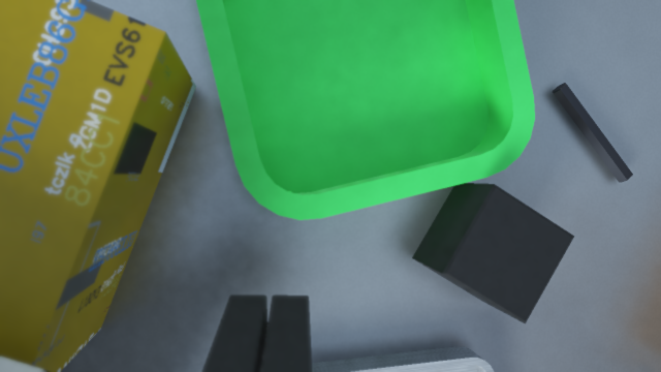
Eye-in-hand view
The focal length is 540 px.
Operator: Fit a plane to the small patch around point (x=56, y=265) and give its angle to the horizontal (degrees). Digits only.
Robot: 0
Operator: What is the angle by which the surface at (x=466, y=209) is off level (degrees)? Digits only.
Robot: 90
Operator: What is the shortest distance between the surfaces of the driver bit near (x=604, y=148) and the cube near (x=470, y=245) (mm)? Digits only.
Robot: 32
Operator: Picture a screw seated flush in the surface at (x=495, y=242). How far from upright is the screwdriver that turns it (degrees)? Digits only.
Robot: 0
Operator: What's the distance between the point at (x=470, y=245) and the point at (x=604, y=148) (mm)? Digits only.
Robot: 63
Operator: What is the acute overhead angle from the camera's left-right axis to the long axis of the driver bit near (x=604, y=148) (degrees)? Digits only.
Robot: 50
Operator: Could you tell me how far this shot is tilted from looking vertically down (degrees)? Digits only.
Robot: 9
